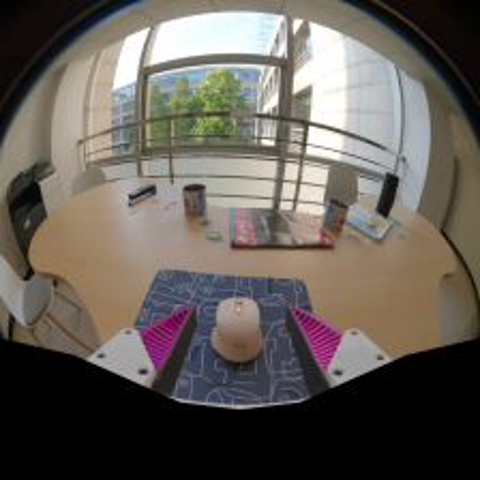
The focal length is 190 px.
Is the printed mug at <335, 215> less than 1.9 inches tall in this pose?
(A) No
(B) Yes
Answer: A
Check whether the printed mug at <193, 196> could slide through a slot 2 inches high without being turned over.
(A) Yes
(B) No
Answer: B
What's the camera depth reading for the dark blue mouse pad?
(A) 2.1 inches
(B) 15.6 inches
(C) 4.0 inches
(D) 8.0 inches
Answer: D
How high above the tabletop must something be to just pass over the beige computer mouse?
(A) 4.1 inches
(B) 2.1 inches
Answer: B
